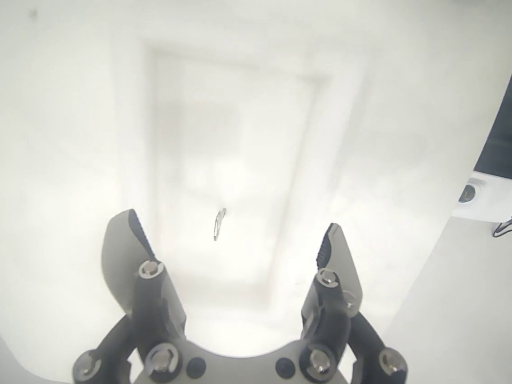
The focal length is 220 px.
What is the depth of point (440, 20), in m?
0.156
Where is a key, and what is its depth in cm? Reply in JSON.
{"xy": [218, 224], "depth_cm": 22.8}
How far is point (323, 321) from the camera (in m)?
0.076
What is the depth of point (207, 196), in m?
0.216
